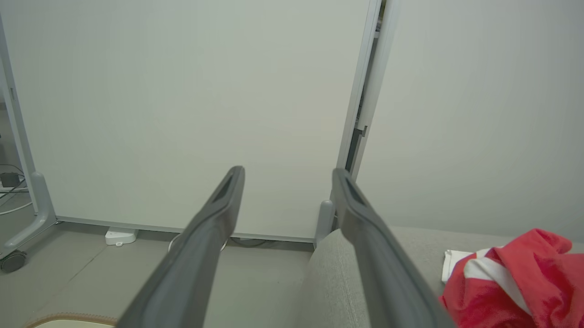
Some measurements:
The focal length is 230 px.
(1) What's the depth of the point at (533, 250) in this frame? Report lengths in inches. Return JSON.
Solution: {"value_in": 8}
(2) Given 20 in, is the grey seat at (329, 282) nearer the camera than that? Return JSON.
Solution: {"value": true}
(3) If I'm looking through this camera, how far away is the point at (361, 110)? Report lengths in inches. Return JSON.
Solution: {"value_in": 25}
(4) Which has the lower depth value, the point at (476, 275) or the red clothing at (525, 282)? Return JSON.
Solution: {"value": "red clothing at (525, 282)"}
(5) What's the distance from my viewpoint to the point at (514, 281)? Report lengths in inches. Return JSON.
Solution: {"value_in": 8}
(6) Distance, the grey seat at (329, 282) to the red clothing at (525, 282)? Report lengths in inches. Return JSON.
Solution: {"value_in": 9}
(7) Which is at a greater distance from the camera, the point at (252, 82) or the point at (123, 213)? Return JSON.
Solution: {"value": "point at (123, 213)"}
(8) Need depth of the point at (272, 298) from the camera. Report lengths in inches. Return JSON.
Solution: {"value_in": 26}
